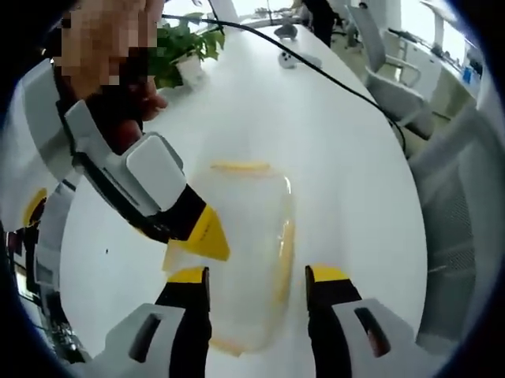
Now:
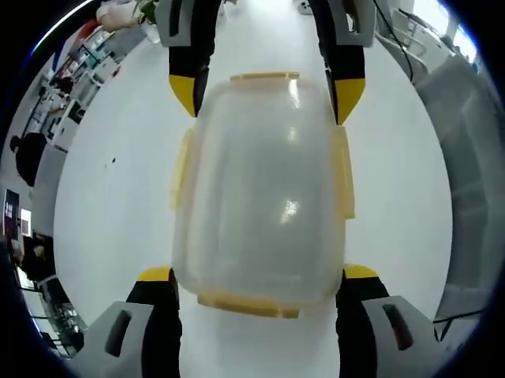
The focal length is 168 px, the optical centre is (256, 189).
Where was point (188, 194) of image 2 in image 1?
hidden
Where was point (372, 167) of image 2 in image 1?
hidden
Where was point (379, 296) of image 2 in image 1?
on the gripper
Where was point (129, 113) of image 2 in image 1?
hidden
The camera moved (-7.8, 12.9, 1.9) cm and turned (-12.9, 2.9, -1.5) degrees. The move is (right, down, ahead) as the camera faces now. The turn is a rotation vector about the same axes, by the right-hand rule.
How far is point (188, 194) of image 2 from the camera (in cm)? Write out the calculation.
Match in image 1: hidden, so can't triangulate
Estimated depth ≈ 16.3 cm
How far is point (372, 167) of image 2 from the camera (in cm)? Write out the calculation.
Match in image 1: hidden, so can't triangulate
Estimated depth ≈ 15.7 cm
